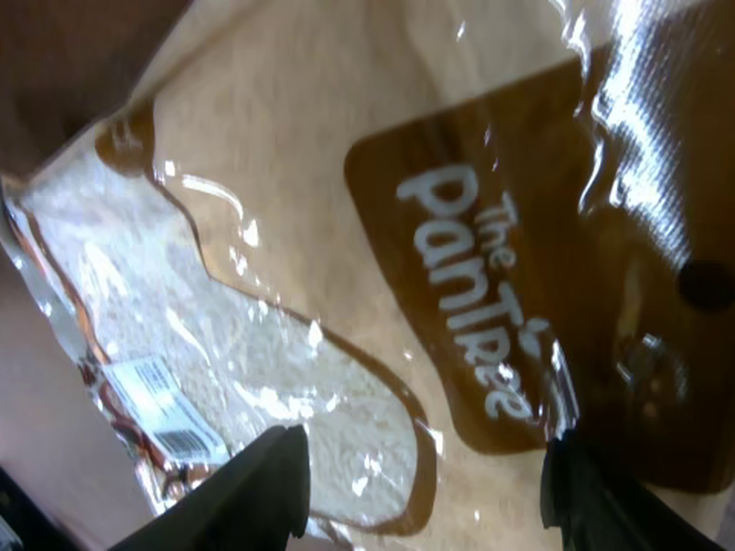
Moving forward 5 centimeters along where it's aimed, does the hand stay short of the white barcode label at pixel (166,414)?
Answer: yes
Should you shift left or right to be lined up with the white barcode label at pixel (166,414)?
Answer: left
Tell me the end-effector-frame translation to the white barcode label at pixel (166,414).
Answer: left 8.8 centimeters; down 4.4 centimeters; forward 6.3 centimeters
